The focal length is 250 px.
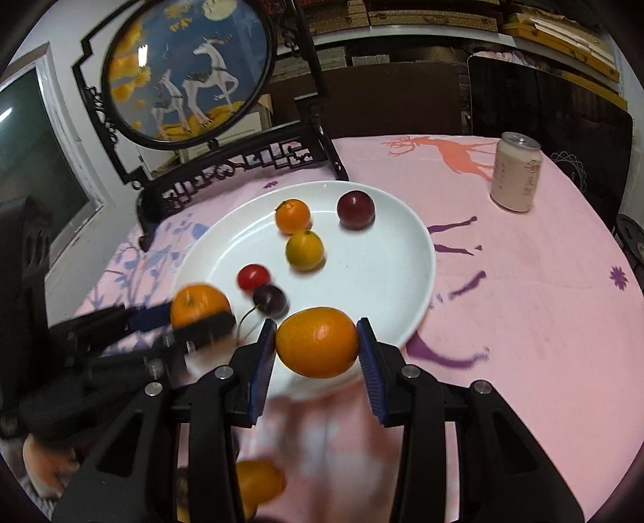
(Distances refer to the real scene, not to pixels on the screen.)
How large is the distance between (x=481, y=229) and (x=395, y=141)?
28.6 cm

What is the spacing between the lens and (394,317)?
0.178 m

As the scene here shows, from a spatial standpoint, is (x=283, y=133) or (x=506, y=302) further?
(x=283, y=133)

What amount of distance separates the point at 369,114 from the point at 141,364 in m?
1.100

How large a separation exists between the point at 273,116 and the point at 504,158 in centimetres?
108.1

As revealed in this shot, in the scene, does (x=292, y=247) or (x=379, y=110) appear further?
(x=379, y=110)

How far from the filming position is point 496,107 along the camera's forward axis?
0.615 meters

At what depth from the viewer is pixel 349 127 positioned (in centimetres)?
96.7

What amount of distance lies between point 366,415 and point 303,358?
0.289ft

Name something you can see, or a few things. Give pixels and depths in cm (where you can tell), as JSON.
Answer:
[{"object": "orange fruit", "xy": [258, 483]}, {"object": "pale drink can", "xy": [516, 177], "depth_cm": 20.8}, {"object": "dark cherry", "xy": [271, 300], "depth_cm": 19.9}, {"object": "white plate", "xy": [387, 282], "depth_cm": 21.2}]

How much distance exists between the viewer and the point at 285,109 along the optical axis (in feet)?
3.215

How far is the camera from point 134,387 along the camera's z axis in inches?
2.82

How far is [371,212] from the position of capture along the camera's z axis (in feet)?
0.826

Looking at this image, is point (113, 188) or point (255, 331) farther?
point (113, 188)

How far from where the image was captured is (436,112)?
79.2 centimetres

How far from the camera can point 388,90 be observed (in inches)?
31.57

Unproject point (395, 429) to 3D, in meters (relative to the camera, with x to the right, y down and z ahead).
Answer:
(0.051, 0.111, 0.132)

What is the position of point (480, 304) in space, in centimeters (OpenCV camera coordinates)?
(13.8, 3.5, 17.6)
